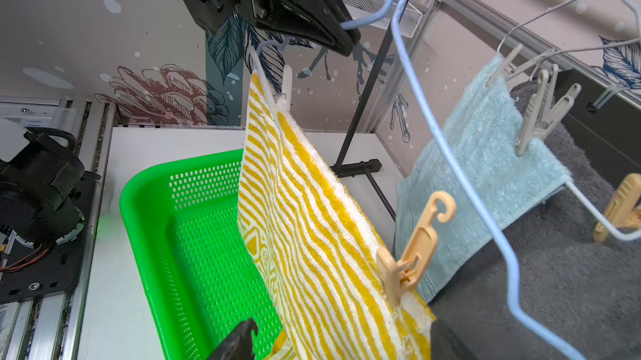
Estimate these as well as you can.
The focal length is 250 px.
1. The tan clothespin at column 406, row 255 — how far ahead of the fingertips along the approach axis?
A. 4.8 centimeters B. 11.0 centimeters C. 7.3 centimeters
A
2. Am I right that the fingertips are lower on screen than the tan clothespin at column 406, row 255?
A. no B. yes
B
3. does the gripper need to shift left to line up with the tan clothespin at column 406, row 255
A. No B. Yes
A
